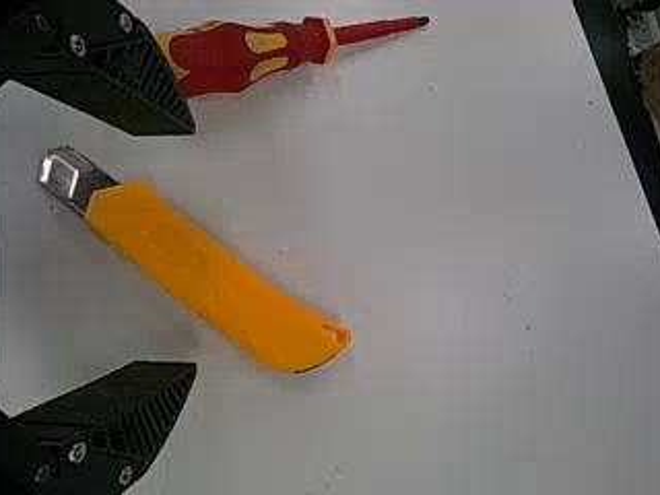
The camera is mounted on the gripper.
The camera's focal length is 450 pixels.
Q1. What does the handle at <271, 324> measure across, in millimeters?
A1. I'd estimate 29 mm.

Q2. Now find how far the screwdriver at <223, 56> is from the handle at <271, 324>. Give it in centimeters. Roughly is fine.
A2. Estimated: 12 cm.

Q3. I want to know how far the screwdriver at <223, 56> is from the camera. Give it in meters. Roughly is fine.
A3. The screwdriver at <223, 56> sits about 0.20 m away.

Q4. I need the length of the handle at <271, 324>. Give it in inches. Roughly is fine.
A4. Around 5 in, longest side.

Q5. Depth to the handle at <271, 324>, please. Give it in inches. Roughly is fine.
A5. About 8 in.

